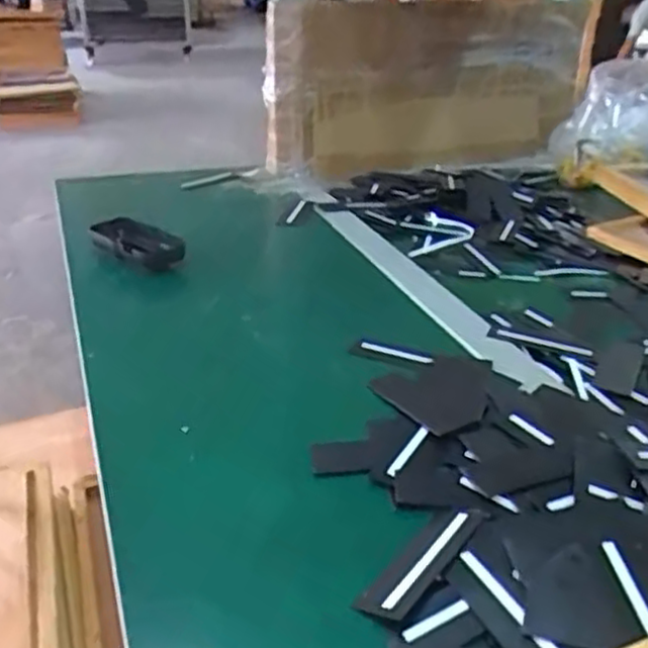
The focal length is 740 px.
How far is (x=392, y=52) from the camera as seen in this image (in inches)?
43.80

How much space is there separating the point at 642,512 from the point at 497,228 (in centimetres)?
55.0

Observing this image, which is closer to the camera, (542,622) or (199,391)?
(542,622)

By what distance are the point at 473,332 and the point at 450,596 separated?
313mm

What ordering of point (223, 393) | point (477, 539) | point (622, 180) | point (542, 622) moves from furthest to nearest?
point (622, 180)
point (223, 393)
point (477, 539)
point (542, 622)

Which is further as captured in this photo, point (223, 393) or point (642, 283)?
point (642, 283)

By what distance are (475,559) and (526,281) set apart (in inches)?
17.40

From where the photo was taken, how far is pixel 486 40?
1.182m

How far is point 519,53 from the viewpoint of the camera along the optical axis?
4.054ft

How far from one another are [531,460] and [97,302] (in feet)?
1.401

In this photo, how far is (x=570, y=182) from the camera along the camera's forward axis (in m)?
1.128

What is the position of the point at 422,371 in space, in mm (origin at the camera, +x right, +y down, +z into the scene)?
(79, 38, 593)

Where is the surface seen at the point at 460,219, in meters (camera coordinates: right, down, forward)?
(0.171, -0.131, 0.920)

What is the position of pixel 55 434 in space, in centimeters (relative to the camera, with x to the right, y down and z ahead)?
(-55.3, 22.7, 152.2)

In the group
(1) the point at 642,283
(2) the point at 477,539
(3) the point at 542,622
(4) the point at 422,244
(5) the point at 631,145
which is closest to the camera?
(3) the point at 542,622

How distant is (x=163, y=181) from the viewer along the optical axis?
1.050 m

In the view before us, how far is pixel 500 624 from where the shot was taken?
1.170 feet

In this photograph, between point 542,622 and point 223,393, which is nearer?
point 542,622

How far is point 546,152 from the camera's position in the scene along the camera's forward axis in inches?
46.71

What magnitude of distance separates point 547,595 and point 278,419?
0.867 ft

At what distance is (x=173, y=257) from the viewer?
2.500ft

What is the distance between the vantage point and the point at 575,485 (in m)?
0.443

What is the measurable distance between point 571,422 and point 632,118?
94.5 cm
